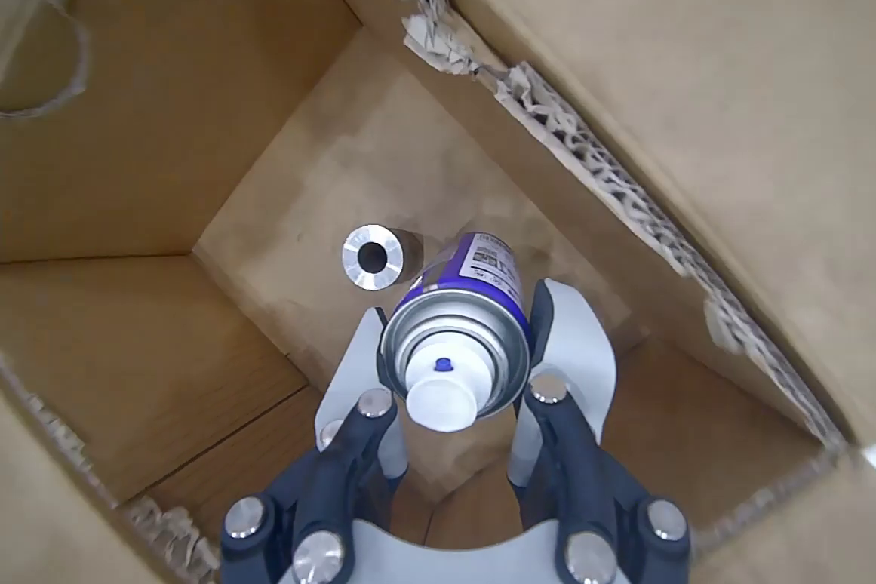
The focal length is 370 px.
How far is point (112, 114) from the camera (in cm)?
16.8
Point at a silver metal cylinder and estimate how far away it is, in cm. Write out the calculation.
Position in the image: (380, 256)
Edges: (374, 291), (388, 228)
Size in pixels = sqrt((388 - 374)^2 + (291 - 228)^2) = 65 px
Physical size: about 3.8 cm
Depth = focal length * physical size / size in pixels = 370 * 3.8 / 65 = 21.6 cm
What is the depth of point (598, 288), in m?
0.250
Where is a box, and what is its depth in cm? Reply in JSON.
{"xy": [229, 85], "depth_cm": 20.4}
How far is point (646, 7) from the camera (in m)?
0.081
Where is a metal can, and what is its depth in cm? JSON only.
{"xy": [454, 348], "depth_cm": 9.3}
